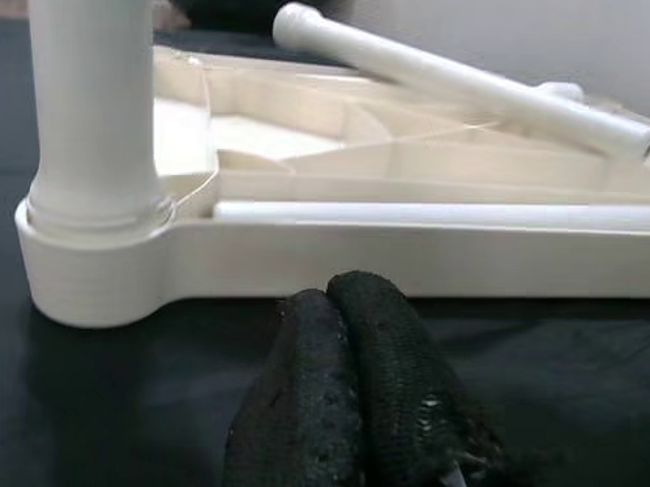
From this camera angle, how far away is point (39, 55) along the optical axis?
153mm

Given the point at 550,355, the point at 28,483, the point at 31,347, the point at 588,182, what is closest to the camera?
the point at 28,483

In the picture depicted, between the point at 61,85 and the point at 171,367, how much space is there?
10.1 centimetres

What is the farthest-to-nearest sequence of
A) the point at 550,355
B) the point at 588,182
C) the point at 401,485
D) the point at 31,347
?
1. the point at 588,182
2. the point at 550,355
3. the point at 31,347
4. the point at 401,485

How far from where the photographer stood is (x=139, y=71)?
162mm

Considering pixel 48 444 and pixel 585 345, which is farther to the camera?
pixel 585 345

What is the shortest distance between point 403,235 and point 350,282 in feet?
0.41

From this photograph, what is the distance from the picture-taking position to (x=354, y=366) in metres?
0.07

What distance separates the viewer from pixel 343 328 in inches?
2.95

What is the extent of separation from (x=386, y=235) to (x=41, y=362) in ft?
0.44

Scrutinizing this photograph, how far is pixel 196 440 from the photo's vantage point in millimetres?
166

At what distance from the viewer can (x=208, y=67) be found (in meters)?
0.40

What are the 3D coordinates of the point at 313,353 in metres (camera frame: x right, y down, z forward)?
(-0.002, 0.015, 0.070)

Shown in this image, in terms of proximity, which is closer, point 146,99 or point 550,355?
point 146,99

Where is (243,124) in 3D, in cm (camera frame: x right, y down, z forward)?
(-6.3, -9.0, 40.6)

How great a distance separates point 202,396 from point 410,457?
0.452ft

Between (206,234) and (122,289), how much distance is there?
0.04 meters

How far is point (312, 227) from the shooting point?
19.8 centimetres

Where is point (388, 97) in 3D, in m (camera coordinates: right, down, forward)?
(0.048, -0.112, 0.414)

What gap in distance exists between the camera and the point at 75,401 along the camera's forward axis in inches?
6.76

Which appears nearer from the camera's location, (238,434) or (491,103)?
(238,434)

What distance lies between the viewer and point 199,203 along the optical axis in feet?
0.67

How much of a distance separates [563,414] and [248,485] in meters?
0.18
